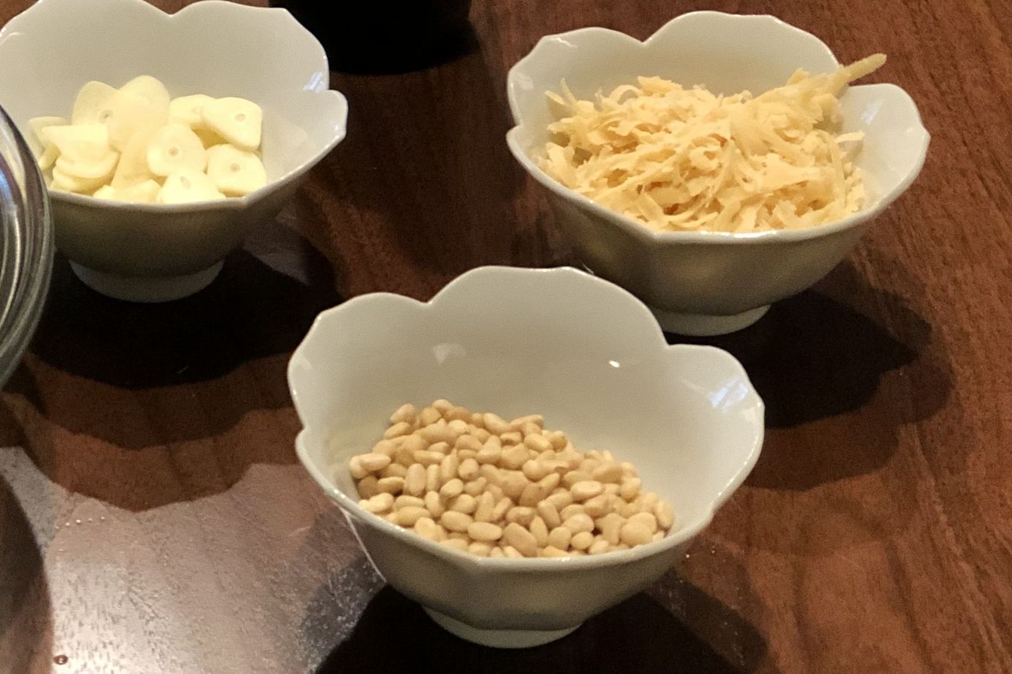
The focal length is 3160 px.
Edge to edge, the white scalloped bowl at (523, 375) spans 4.7in.
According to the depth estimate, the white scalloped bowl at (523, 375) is 32.6in from the camera.
